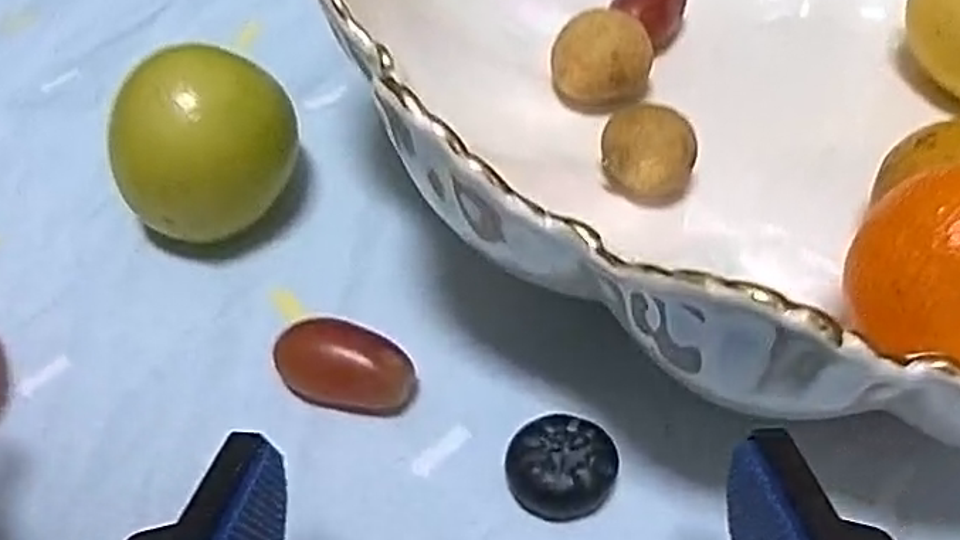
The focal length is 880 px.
Prompt: Determine whether the tomato at (342, 362) is down or up from the blueberry in the image.
Response: up

Prompt: Could you check if the tomato at (342, 362) is to the left or right of the blueberry in this image?
Response: left

Prompt: In this gripper camera view, is the blueberry narrow enough to fit between fingers that open to 38 mm? Reply YES or NO.
Response: YES

